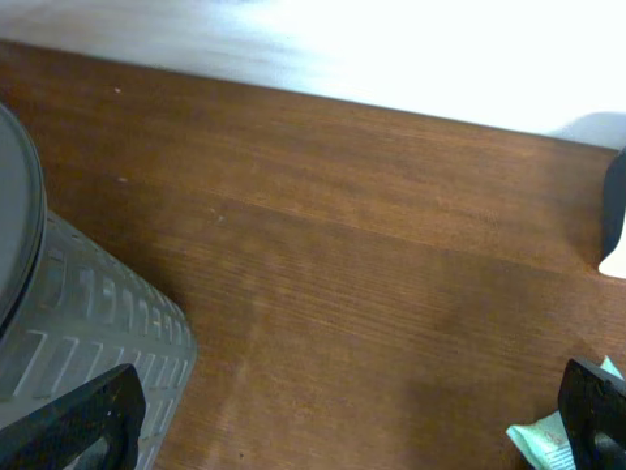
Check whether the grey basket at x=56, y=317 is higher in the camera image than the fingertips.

yep

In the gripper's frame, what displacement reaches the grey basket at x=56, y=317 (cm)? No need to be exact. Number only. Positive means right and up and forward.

[-13, -4, 8]

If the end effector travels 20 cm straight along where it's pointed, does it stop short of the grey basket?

nope

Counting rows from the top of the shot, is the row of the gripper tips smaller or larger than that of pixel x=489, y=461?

smaller

